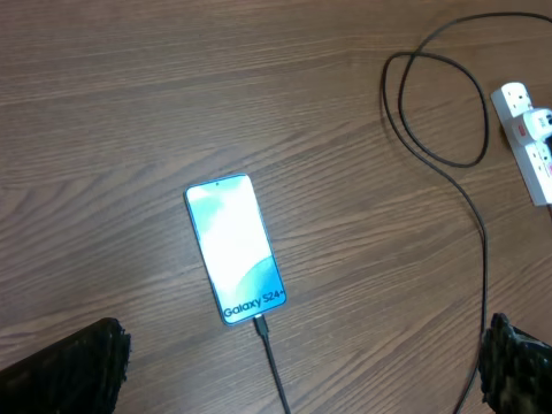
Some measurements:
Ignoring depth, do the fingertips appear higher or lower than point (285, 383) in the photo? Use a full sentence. In the photo, the fingertips appear higher than point (285, 383).
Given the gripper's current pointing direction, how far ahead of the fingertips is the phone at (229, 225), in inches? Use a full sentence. The axial distance from the jaws to the phone at (229, 225) is 11.7 inches.
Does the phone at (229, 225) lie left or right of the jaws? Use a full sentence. Relative to my fingers, the phone at (229, 225) is on my left.
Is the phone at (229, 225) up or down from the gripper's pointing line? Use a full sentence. For pointing at the phone at (229, 225), the required vertical shift in the gripper's own frame is down.
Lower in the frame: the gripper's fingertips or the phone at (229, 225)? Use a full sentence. In the frame, the gripper's fingertips appear lower than the phone at (229, 225).
